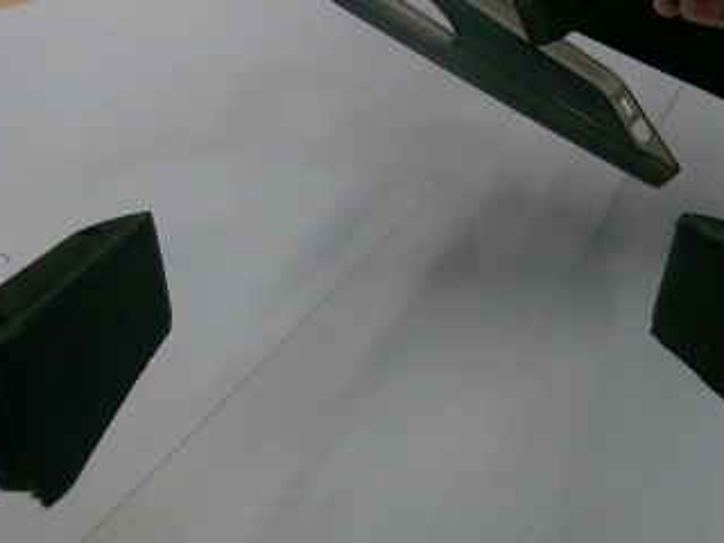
Q1. What is the depth value of the point at (442, 136) in millimetres? Reply in plain English.
A1. Measured from the camera, the point at (442, 136) is 325 millimetres away.

Q2. Need depth of the point at (279, 516) from the camera. In millimetres, please. Reply in plain English.
A2. From the viewpoint of this photo, the point at (279, 516) is 178 millimetres away.

Q3. What's the front-to-back distance from the point at (593, 485) to the point at (3, 150), relative to the camera in millimetres? Reply in plain English.
A3. Relative to the point at (593, 485), the point at (3, 150) is further back by 56 millimetres.

Q4. In this picture, how far from the camera is the point at (695, 485) in millimetres? Reply in plain English.
A4. Judging by eye, the point at (695, 485) is 209 millimetres from the camera.

Q5. Of the point at (392, 428) and the point at (548, 116), which sits deeper in the scene? Reply in plain English.
A5. Measured from the camera, the farther of the point at (392, 428) and the point at (548, 116) is the point at (392, 428).

